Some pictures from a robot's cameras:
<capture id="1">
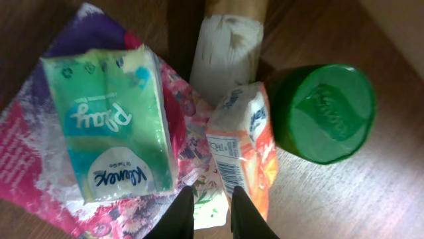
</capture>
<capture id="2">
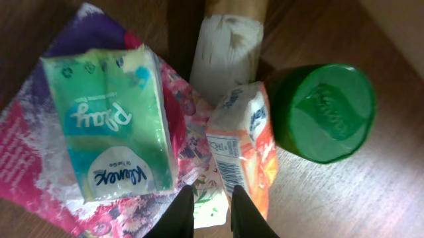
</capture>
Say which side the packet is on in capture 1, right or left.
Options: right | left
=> left
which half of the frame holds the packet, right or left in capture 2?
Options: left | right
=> left
